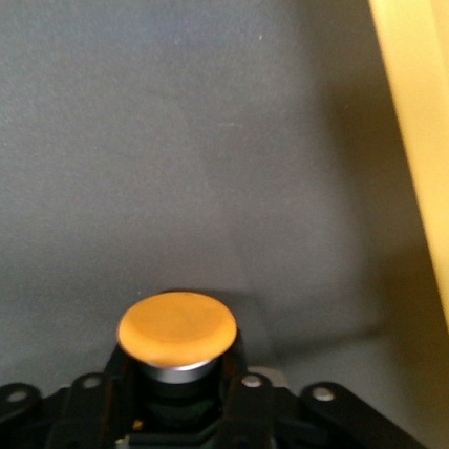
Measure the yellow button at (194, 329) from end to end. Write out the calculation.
True size ≈ 3.9 cm
Edges: (118, 329), (236, 329)
Apparent size = 236 - 118 = 118 px
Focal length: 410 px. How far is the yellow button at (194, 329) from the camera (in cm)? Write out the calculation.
Depth = focal length × true size / apparent size = 410 × 3.9 / 118 = 13.6 cm
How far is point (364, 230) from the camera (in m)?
0.149
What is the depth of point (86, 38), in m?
0.136
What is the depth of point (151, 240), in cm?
15.0
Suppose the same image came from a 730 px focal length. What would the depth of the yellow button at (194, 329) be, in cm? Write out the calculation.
Depth = focal length × true size / apparent size = 730 × 3.9 / 118 = 24.1 cm
